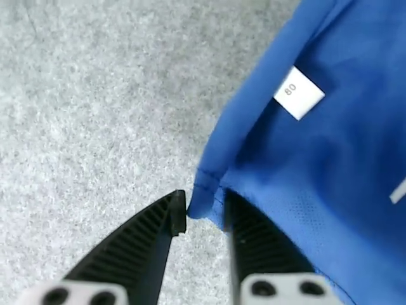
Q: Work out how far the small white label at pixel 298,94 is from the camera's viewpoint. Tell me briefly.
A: The small white label at pixel 298,94 sits about 12.1 centimeters away.
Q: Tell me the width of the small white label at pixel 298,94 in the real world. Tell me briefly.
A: Something like 1.6 centimeters.
